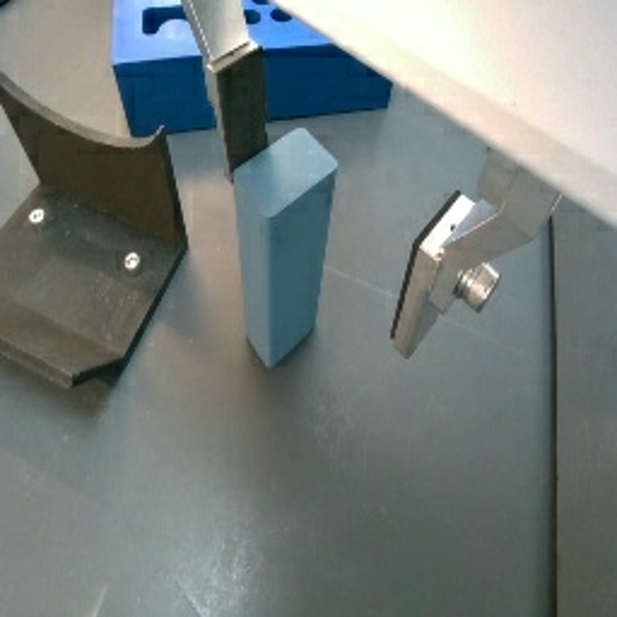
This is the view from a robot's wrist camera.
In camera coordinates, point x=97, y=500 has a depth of 7.6 in.
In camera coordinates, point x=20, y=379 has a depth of 8.6 in.
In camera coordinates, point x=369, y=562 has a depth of 7.5 in.
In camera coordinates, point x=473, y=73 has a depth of 2.5 in.
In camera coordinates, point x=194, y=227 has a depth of 10.8 in.
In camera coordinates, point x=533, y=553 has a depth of 7.7 in.
